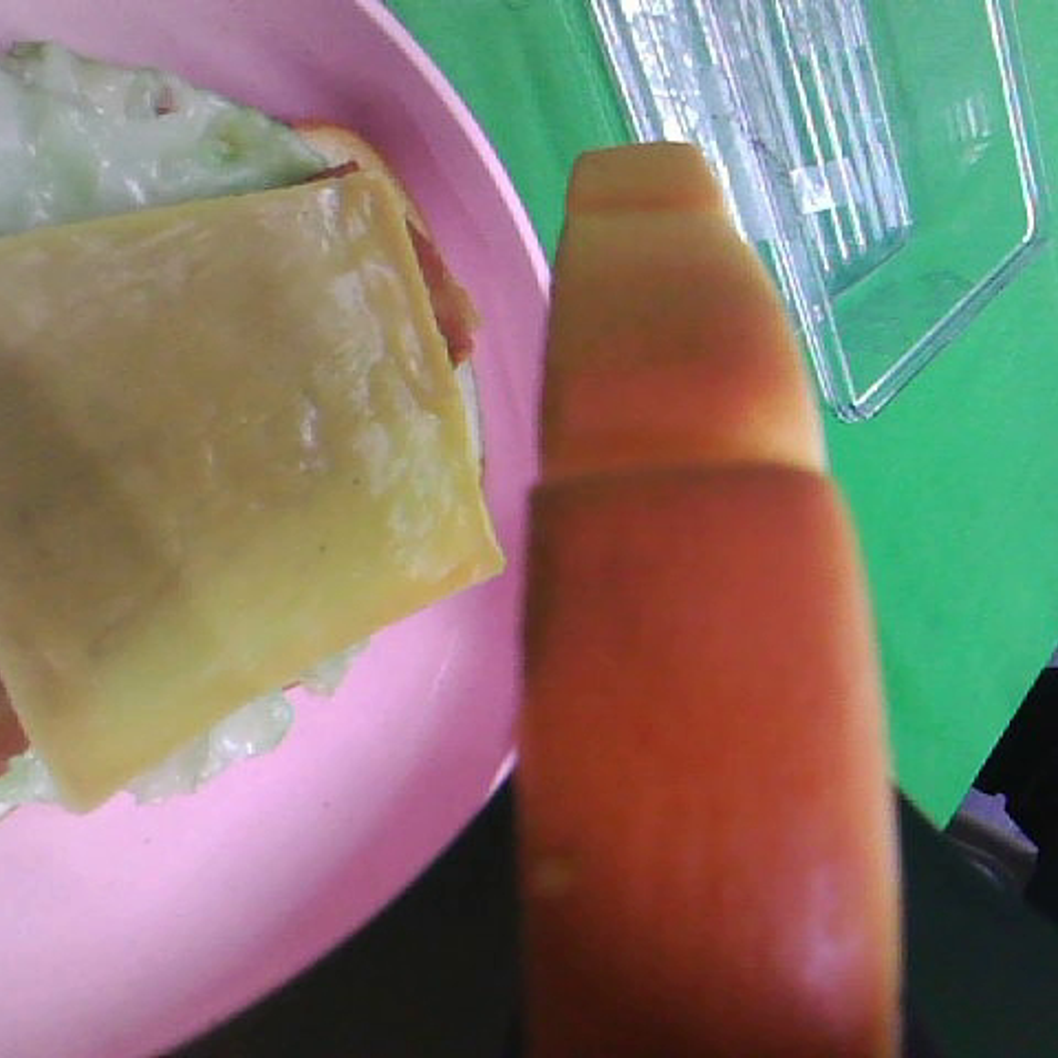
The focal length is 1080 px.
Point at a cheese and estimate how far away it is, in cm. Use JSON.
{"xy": [234, 474], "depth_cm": 17.9}
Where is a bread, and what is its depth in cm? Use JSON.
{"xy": [704, 803], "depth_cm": 5.6}
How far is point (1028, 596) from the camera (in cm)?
48.7
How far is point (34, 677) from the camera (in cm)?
15.6
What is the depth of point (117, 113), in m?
0.17
